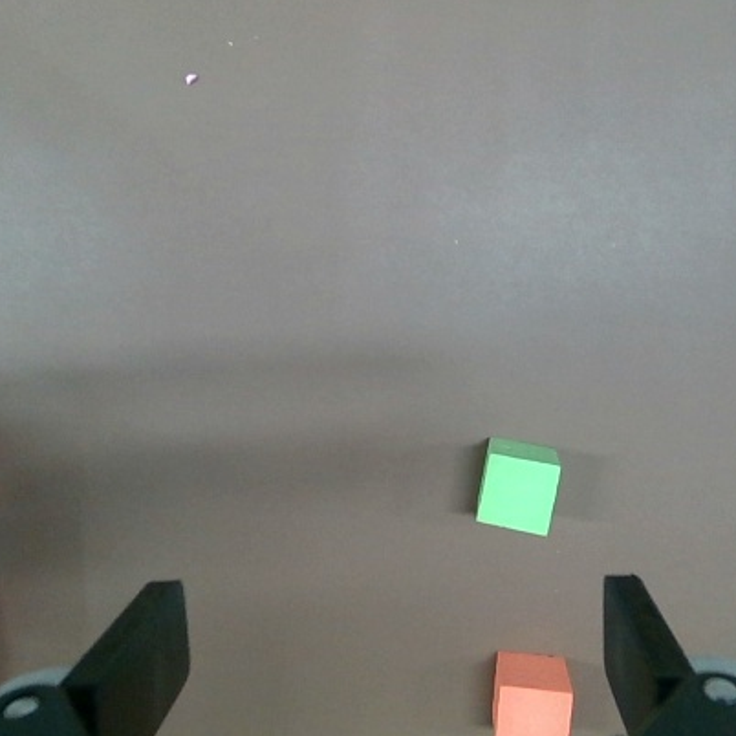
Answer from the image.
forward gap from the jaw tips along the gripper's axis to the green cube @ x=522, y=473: 0.41 m.
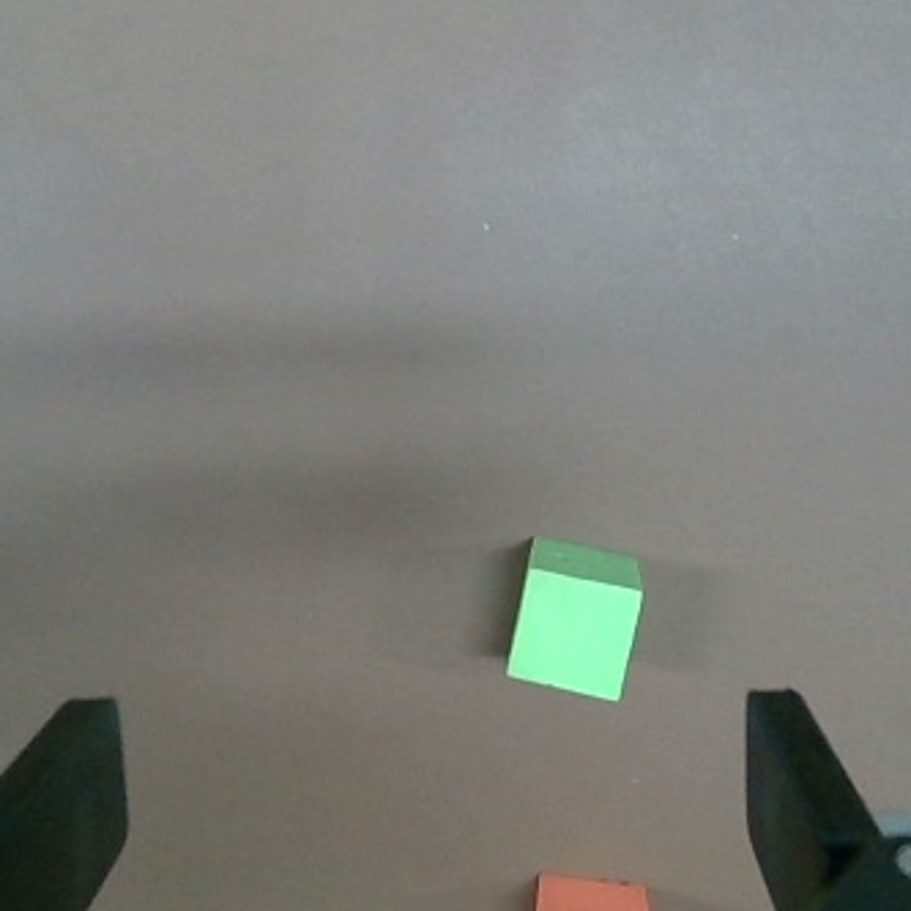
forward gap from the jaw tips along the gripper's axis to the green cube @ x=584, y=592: 0.37 m.
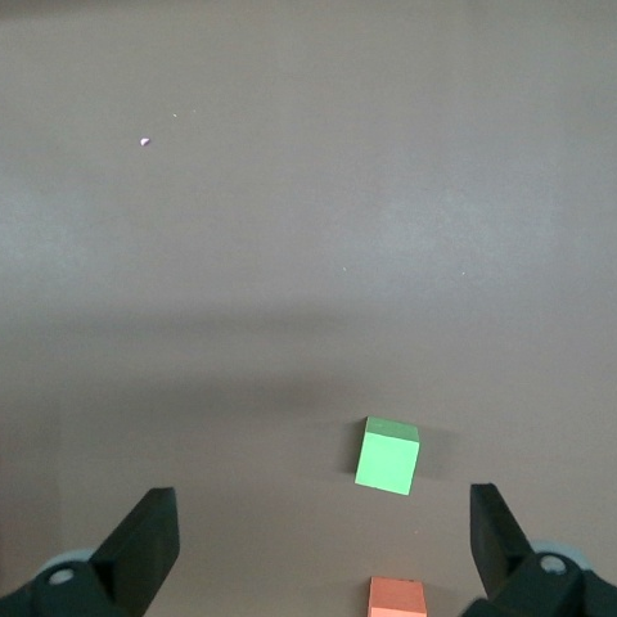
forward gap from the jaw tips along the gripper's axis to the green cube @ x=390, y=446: 0.36 m.
